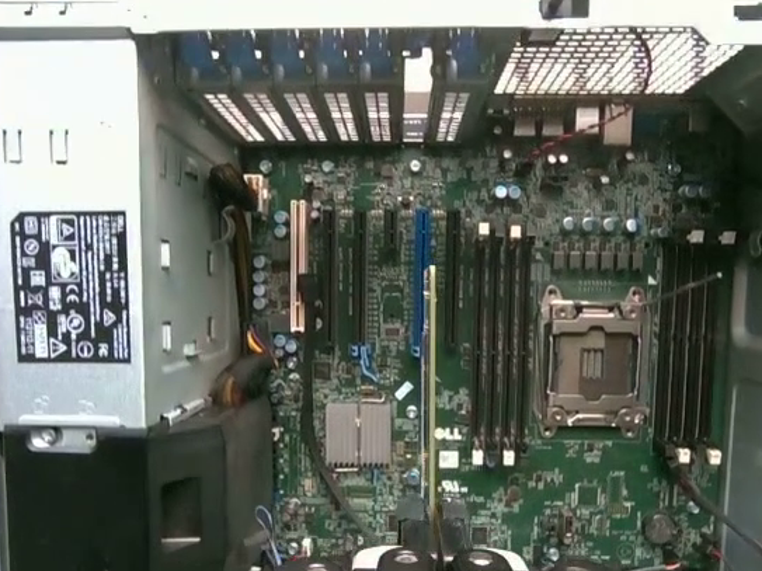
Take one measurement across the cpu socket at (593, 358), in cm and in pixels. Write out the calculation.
Physical size ≈ 8.4 cm
Edge pixels: (592, 425), (594, 300)
Apparent size = √((594 - 592)² + (425 - 300)²) = 125 px
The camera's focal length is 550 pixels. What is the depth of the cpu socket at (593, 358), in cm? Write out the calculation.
Distance from the camera = focal length · physical size / apparent size = 550 · 8.4 / 125 = 37.0 cm
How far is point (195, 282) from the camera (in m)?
0.297
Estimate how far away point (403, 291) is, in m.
0.375
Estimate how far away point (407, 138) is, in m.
0.352
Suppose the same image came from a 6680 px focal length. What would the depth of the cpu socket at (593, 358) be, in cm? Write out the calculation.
Distance from the camera = focal length · physical size / apparent size = 6680 · 8.4 / 125 = 448.9 cm
